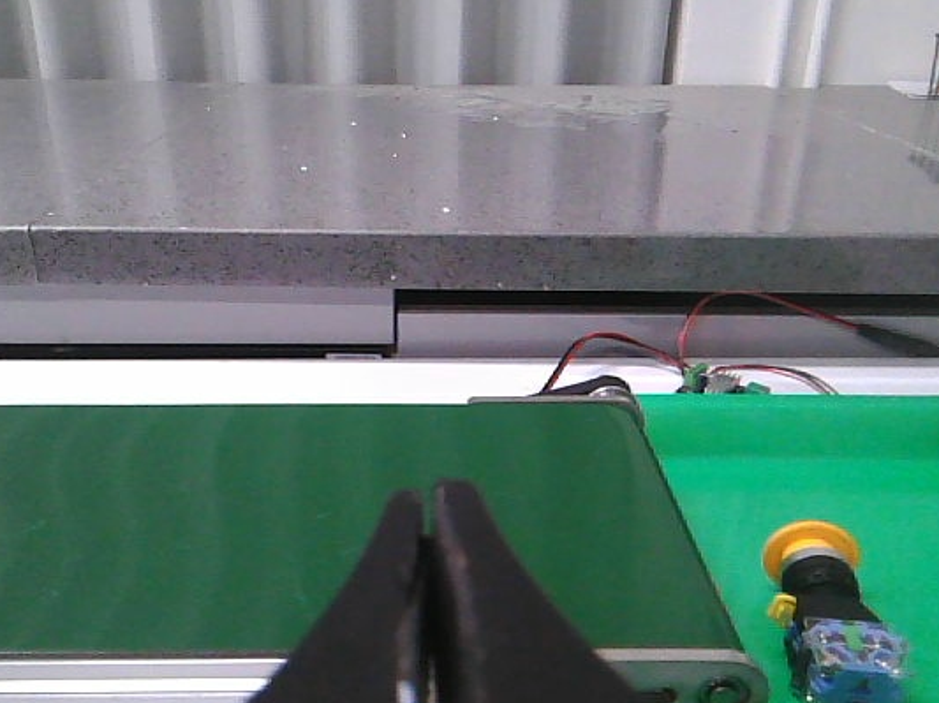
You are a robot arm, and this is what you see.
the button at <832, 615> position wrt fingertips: Right 15.0 centimeters / down 15.1 centimeters / forward 17.3 centimeters
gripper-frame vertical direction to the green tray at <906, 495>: Down
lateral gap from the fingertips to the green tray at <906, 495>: Right 24.0 centimeters
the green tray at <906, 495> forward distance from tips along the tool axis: 28.8 centimeters
